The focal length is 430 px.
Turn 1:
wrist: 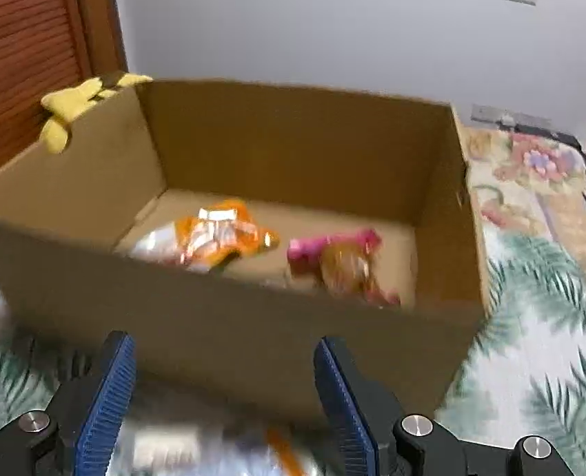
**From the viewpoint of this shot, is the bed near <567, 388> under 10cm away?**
Nope.

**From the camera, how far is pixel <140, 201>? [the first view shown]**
About 40.9cm.

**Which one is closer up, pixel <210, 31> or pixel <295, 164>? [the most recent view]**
Pixel <295, 164>.

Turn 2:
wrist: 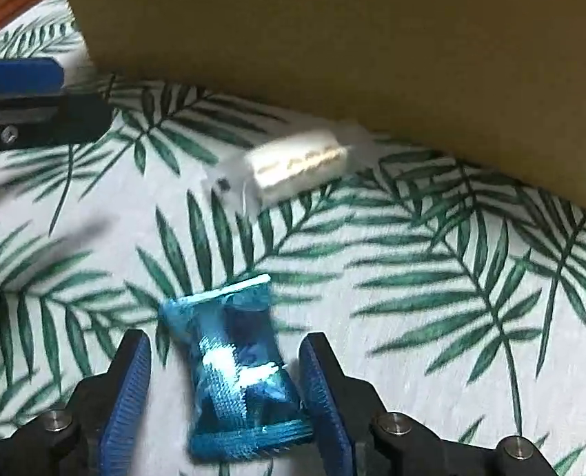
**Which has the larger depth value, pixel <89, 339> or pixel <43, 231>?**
Pixel <43, 231>.

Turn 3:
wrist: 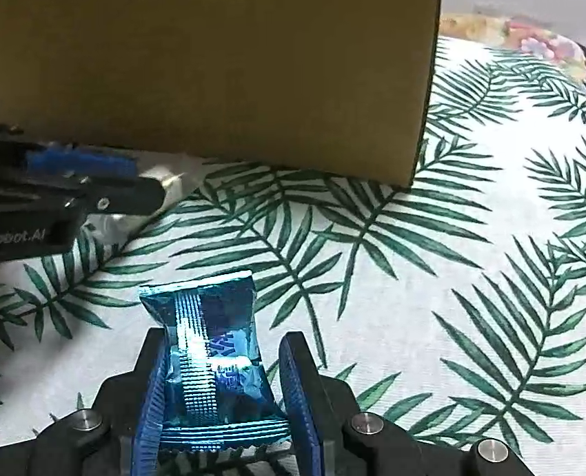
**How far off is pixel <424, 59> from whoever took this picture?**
About 16.2cm.

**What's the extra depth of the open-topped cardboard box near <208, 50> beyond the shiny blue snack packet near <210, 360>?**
About 6.7cm.

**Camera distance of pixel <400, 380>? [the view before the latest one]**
About 12.9cm.

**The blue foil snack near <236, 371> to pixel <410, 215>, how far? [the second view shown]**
About 9.1cm.

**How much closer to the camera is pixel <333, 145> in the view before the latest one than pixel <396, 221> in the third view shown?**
3.5cm.

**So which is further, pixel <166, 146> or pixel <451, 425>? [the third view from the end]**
Pixel <166, 146>.

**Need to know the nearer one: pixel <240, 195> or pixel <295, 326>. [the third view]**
Pixel <295, 326>.

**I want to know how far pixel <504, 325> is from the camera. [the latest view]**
About 16.4cm.

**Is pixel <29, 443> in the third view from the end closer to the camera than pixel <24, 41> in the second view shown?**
Yep.

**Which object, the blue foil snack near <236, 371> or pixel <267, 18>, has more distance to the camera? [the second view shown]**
Pixel <267, 18>.

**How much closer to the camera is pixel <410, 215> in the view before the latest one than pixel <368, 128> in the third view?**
3.1cm.

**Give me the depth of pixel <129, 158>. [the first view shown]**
About 38.6cm.

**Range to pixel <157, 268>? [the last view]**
About 18.7cm.

